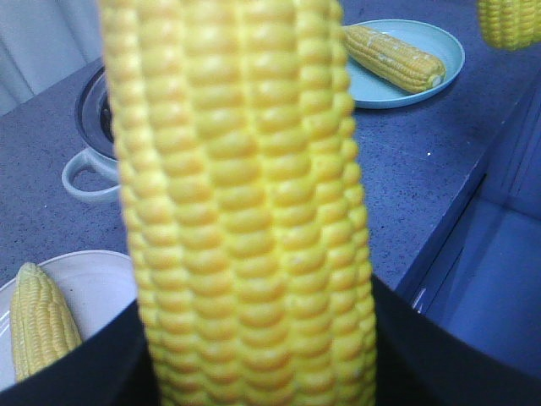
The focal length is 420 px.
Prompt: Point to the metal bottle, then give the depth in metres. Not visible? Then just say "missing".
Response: missing

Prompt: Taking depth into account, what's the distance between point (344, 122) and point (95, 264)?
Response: 0.374 metres

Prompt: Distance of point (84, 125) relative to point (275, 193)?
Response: 0.335 metres

